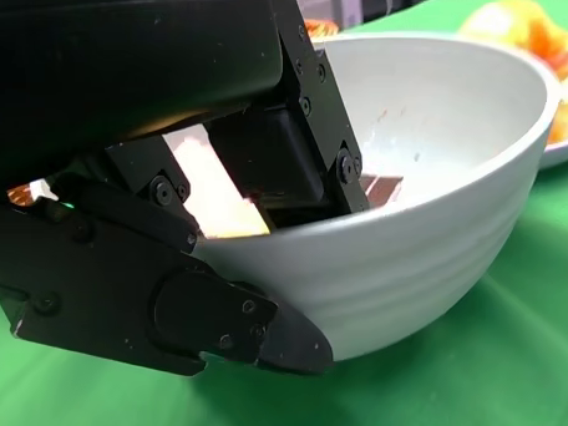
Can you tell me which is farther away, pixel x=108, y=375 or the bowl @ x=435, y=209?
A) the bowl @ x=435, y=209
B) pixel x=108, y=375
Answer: B) pixel x=108, y=375
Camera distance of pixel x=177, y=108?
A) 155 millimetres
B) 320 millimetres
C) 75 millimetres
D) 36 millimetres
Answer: C) 75 millimetres
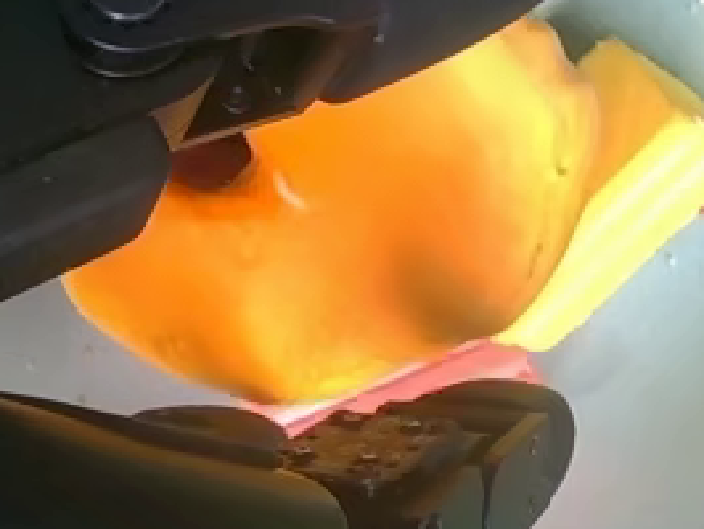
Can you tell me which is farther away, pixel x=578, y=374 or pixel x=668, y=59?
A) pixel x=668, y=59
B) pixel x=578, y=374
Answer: B) pixel x=578, y=374
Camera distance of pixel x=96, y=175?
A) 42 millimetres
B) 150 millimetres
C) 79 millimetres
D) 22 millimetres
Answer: C) 79 millimetres
